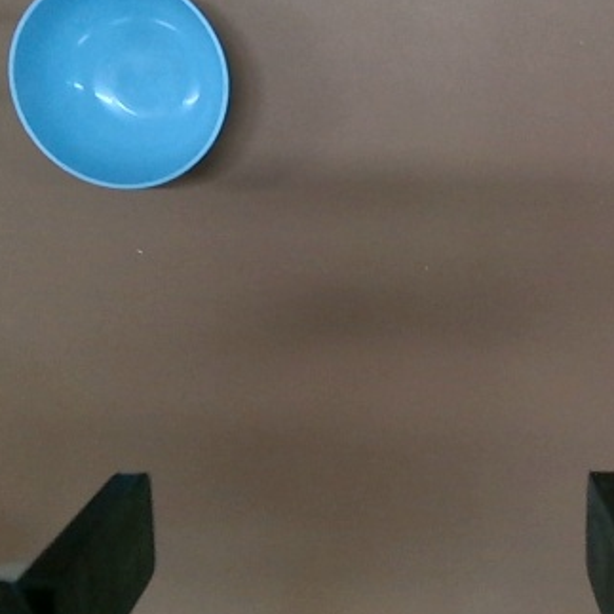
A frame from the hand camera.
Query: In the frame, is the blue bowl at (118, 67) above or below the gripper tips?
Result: above
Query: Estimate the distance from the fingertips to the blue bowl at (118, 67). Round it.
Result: 0.41 meters
